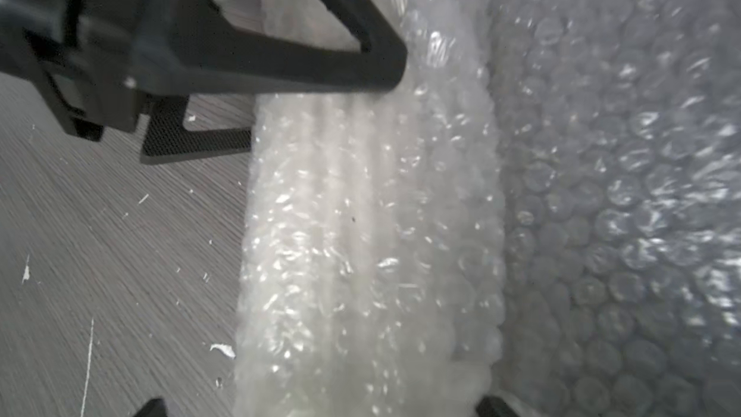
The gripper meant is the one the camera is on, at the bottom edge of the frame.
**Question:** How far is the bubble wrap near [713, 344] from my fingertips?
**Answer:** 4.2 in

